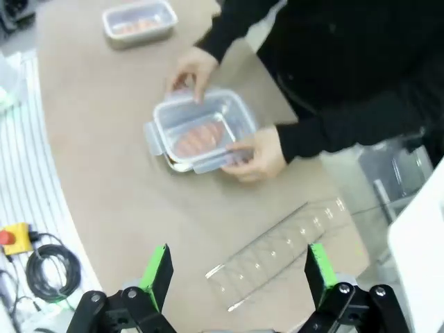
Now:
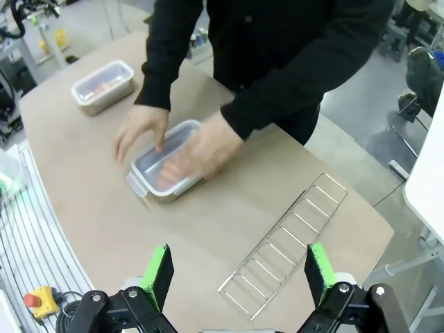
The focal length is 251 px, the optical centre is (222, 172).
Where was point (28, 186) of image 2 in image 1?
[23, 103]
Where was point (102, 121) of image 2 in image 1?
[126, 59]
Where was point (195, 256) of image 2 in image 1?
[193, 236]
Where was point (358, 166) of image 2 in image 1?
[345, 172]
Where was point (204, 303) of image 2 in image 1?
[190, 284]
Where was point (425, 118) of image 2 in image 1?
[420, 154]
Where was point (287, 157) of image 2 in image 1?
[304, 163]
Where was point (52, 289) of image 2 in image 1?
[28, 227]
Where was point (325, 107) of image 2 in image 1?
hidden
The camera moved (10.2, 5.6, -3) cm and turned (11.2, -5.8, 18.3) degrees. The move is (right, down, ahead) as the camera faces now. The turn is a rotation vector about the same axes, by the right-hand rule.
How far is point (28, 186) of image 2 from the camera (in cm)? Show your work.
Same point in image 1: (23, 103)
Lens distortion: too large to triangulate
Depth by eye ~ 70.7 cm
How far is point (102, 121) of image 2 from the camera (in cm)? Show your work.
Same point in image 1: (126, 59)
Lens distortion: too large to triangulate
Depth by eye ~ 66.5 cm
